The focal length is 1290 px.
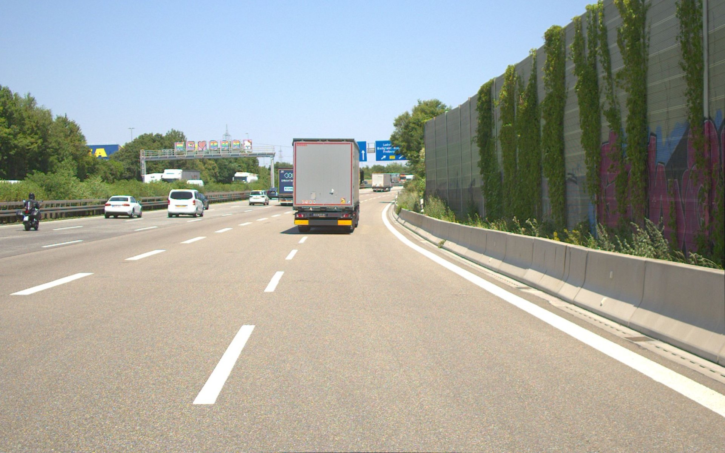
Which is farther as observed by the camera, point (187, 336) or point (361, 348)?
point (187, 336)

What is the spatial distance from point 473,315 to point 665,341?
3.53m

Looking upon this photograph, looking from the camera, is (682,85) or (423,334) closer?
(423,334)

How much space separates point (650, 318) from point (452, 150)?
46776 millimetres

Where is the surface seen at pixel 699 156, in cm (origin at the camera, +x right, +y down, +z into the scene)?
(540, -104, 2059)

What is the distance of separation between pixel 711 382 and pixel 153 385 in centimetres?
473

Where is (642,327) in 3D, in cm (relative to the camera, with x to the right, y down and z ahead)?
(336, 125, 1538)

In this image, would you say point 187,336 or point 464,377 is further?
point 187,336

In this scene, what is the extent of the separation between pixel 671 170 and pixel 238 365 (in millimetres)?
12375

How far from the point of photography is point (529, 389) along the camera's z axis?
417 inches

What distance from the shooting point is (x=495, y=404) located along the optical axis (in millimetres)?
9770

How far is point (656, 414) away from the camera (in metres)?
9.46

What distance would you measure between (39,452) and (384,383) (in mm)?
3679

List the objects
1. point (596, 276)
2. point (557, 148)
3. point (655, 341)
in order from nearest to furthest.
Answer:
point (655, 341) < point (596, 276) < point (557, 148)

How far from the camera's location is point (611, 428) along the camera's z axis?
8.78 metres

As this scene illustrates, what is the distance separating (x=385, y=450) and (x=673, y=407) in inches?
110

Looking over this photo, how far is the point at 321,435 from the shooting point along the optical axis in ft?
28.0

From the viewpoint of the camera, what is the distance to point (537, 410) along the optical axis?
9.47 meters

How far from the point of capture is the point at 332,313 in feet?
57.9

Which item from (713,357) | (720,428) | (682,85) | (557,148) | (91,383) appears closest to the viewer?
(720,428)

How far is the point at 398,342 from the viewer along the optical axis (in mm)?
14020

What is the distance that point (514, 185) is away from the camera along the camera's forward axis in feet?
133

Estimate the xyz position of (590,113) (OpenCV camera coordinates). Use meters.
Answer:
(5.22, -2.45, 29.30)
